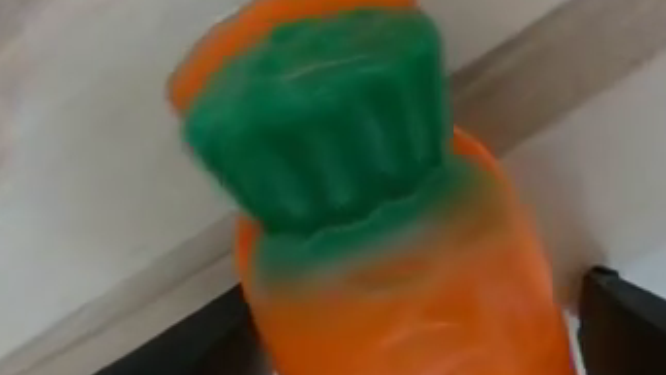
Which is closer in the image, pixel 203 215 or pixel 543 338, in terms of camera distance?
pixel 543 338

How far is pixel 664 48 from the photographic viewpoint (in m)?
0.096

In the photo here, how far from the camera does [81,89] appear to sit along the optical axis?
10.2cm

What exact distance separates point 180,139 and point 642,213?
0.241 feet

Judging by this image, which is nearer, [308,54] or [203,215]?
[308,54]

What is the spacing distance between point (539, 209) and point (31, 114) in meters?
0.080

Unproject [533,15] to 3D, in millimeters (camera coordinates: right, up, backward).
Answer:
(29, 25, -95)

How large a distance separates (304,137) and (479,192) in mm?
23

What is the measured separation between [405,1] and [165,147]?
4.2cm

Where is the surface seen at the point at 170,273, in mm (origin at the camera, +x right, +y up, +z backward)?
(-27, -14, -111)

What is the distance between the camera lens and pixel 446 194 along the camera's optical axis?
8.3 centimetres

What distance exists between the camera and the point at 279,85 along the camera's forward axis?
8.1 cm

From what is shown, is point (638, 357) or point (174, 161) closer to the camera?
point (638, 357)

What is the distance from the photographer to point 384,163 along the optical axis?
0.081 metres

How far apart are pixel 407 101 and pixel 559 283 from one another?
0.156 feet

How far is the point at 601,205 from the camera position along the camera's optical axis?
10.4cm

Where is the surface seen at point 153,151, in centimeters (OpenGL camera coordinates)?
(-2.8, 0.6, -10.4)

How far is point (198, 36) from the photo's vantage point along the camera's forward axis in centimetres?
9.9

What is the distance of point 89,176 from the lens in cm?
10.6

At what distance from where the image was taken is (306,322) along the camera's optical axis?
82mm

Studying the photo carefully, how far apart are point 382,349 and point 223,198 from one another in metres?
0.039
